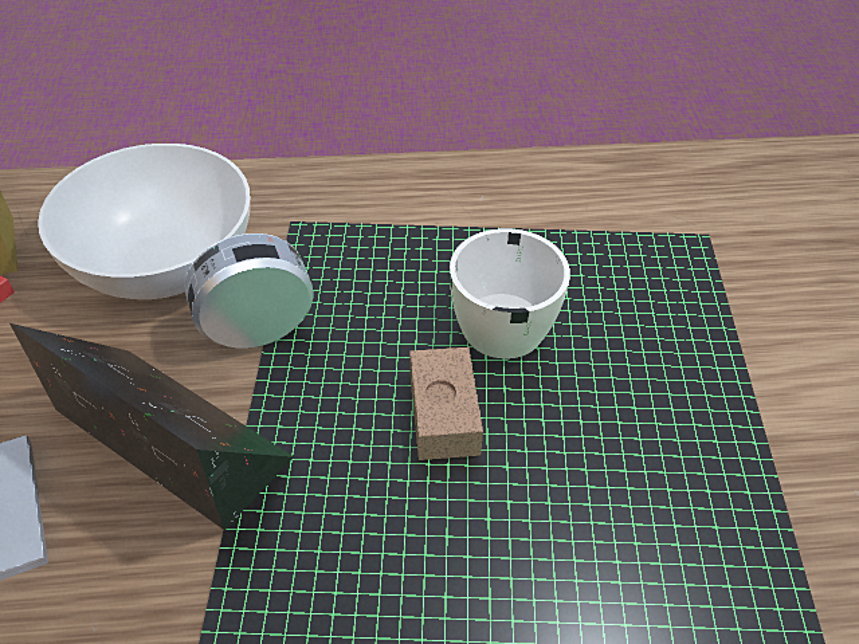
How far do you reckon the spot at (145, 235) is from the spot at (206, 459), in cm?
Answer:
29.5
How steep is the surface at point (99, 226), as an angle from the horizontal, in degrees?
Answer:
47
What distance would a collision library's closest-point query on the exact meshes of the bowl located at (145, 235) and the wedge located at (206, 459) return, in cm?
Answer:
3.8
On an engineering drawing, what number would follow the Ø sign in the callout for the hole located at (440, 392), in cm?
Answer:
2.1
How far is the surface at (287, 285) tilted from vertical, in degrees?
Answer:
0
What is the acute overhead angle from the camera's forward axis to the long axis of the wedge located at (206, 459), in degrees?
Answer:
56
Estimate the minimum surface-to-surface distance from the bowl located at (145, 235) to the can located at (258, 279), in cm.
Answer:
1.1
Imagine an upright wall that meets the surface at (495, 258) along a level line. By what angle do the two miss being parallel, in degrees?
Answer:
8
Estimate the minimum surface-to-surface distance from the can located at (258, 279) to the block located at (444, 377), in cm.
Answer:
8.2
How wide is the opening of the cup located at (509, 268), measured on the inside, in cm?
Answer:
7.6
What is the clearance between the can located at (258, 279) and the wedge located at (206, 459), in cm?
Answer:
3.6
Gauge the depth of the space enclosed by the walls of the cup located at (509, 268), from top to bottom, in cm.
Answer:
5.5
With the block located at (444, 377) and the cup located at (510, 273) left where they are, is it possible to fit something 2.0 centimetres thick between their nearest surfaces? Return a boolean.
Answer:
False
